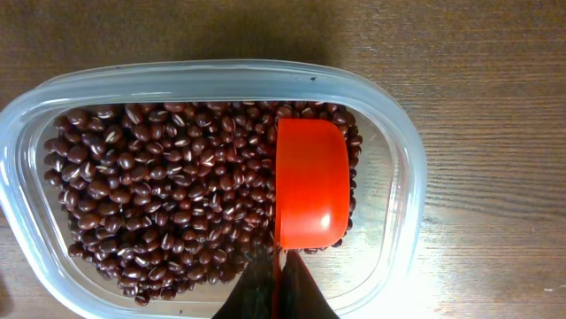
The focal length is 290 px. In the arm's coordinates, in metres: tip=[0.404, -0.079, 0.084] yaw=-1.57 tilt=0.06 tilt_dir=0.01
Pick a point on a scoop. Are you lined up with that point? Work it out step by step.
Scoop: pixel (311, 159)
Going straight down, the gripper lands at: (280, 236)
Gap right in the picture ~ 0.012 m
Gap up in the picture ~ 0.027 m
Picture right, in the arm's axes = (cos(yaw), sin(yaw)) = (cos(-1.57), sin(-1.57)) = (0.001, -1.000)
Picture up, in the arm's axes = (-sin(yaw), cos(yaw)) = (1.000, 0.001)
Move = gap right * picture right + gap up * picture up = 0.012 * (0.001, -1.000) + 0.027 * (1.000, 0.001) = (0.027, -0.012) m
New position = tip + move = (0.404, -0.079) + (0.027, -0.012) = (0.431, -0.091) m
Distance to move = sqrt(0.027**2 + (-0.012)**2) = 0.030 m
Lined up (within 0.02 m)? 0.030 >= 0.02, so no
